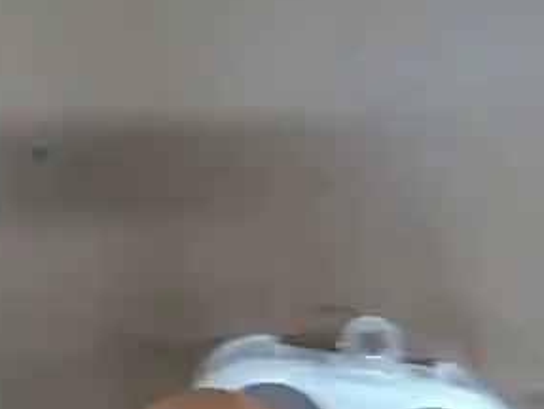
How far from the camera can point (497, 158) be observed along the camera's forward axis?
22.5cm

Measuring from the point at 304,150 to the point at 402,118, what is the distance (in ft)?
0.103

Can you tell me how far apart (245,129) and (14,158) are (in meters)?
0.074

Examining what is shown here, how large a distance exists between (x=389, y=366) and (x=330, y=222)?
4.7 centimetres

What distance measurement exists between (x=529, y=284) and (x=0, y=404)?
6.83 inches

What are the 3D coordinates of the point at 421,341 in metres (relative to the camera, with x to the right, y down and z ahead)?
(0.047, 0.043, 0.232)

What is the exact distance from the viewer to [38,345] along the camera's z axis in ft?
0.771

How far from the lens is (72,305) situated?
9.19 inches

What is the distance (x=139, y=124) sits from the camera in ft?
0.744

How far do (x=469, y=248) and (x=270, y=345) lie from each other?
0.225 feet

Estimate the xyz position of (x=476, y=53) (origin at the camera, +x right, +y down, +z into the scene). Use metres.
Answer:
(0.061, -0.045, 0.222)

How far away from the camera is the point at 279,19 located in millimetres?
222

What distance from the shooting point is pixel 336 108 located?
22.5 centimetres

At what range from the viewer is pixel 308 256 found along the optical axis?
230 millimetres

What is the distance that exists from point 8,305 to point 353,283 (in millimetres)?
111

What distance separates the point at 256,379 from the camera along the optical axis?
0.677 ft

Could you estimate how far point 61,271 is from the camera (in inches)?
9.14

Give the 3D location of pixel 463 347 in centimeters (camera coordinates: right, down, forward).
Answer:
(6.0, 4.5, 23.1)
